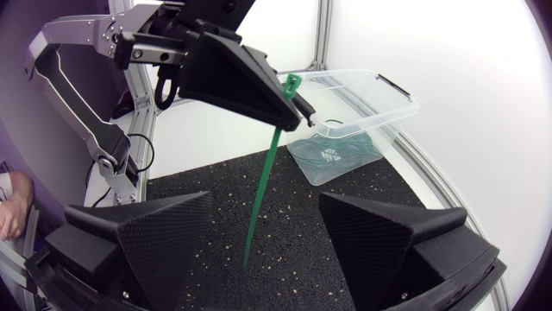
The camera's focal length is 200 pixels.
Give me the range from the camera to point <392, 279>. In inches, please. 1.6 inches
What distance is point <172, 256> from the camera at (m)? 0.062 metres
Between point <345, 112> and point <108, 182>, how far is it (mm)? 610 millimetres
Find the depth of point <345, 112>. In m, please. 0.512 metres
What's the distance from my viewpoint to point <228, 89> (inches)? 4.9 inches
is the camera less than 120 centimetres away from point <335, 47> yep
